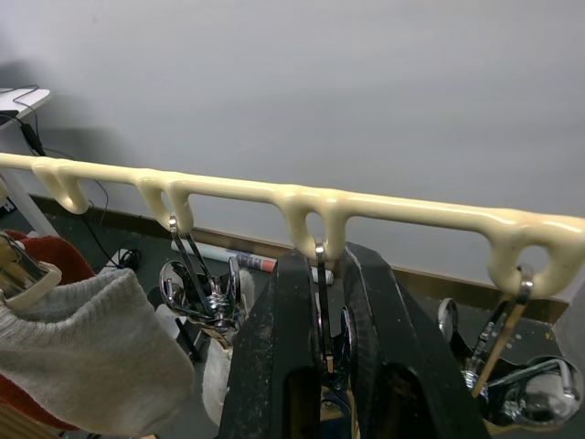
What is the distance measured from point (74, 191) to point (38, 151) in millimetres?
946

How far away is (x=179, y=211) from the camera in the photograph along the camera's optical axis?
0.11 m

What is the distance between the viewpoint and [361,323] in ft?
0.23

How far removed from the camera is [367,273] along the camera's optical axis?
3.23 inches

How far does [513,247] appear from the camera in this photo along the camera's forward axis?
3.25 inches

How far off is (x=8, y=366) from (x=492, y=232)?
20.8cm

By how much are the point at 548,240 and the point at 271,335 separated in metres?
0.07

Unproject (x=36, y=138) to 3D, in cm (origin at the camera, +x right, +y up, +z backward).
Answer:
(-63.8, 19.6, -86.7)

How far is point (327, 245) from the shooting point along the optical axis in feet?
0.32

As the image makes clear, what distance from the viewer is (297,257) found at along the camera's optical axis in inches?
3.62

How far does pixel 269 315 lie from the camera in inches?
2.76

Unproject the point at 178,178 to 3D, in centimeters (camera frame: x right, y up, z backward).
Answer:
(-3.5, 1.2, -10.8)

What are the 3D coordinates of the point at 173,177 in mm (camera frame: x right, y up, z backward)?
(-37, 12, -108)

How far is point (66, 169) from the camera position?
120 mm

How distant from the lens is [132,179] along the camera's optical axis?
4.44 inches
